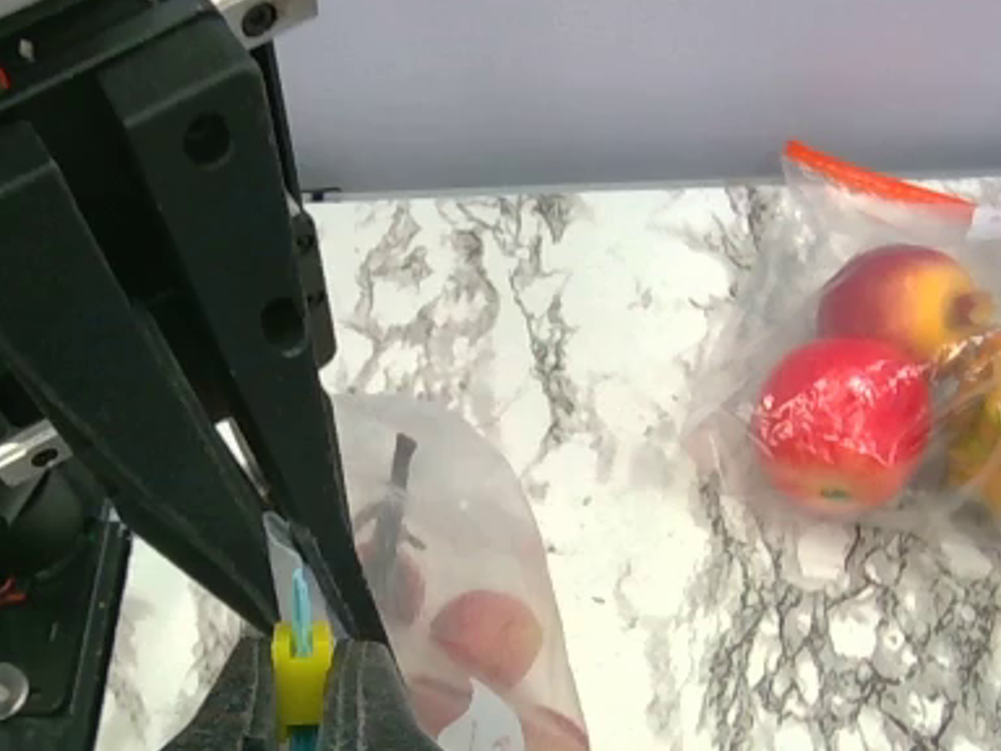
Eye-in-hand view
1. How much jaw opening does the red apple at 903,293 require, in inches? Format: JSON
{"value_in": 2.8}
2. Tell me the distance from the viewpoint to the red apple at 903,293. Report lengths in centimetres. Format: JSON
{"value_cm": 48.1}
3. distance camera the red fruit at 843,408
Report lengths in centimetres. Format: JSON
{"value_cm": 45.3}
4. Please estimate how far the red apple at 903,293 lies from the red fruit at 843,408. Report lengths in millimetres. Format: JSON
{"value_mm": 77}
